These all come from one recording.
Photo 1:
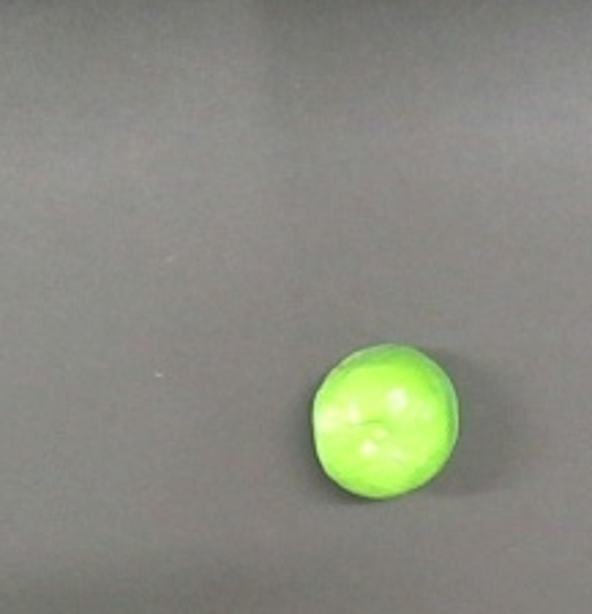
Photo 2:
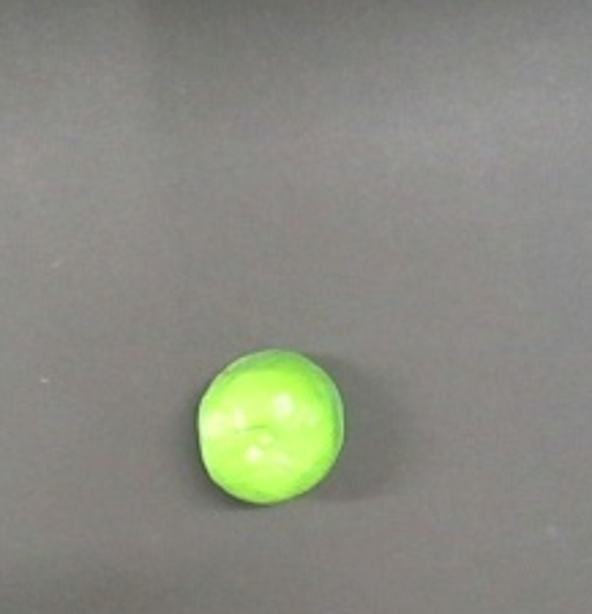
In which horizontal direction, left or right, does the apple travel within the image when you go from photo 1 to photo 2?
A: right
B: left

B: left

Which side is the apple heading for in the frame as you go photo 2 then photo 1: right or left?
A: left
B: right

B: right

